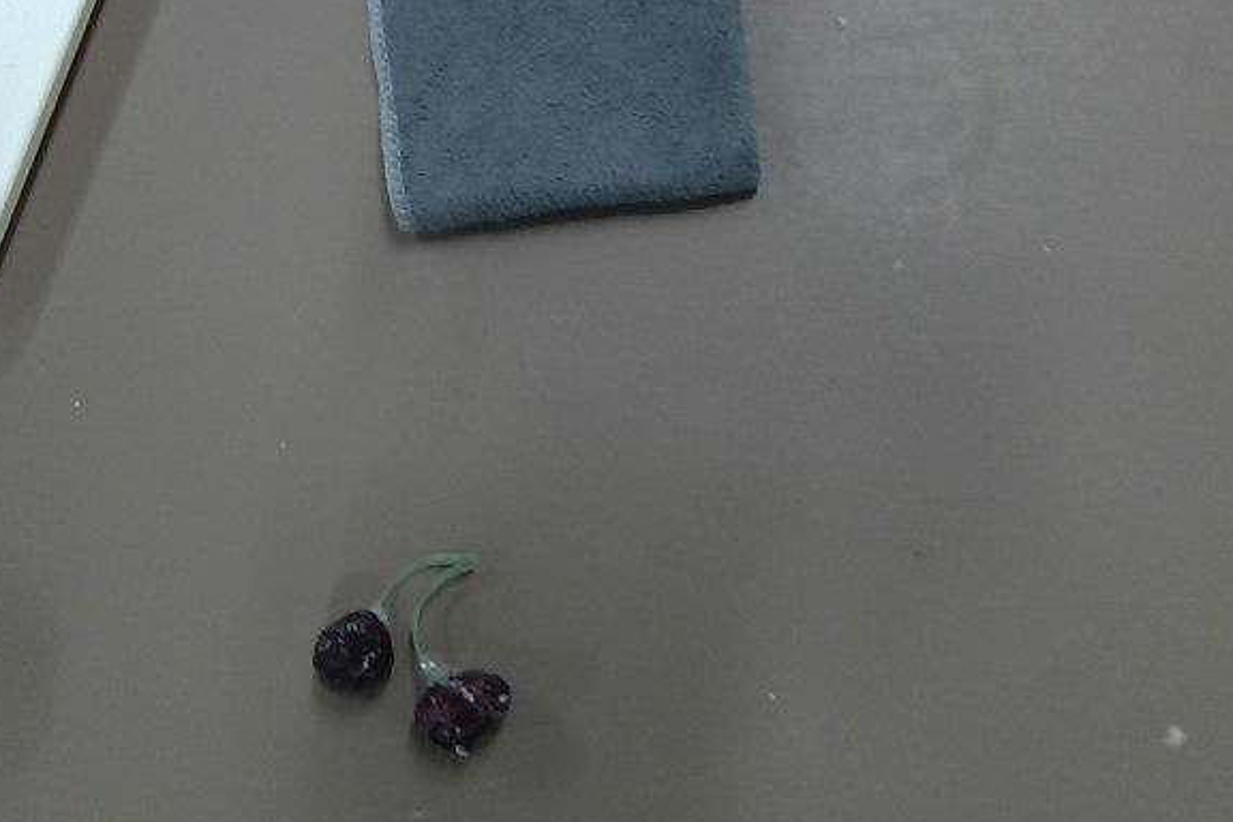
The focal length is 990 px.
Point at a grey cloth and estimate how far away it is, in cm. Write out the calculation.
Position in the image: (557, 41)
Edges: (374, 53), (740, 12)
Apparent span = sqrt((740 - 374)^2 + (53 - 12)^2) = 368 px
Real span: about 12.3 cm
Distance = focal length * real span / apparent span = 990 * 12.3 / 368 = 33.1 cm
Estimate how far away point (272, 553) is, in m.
0.319
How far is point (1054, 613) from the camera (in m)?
0.294
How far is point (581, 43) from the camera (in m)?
0.329
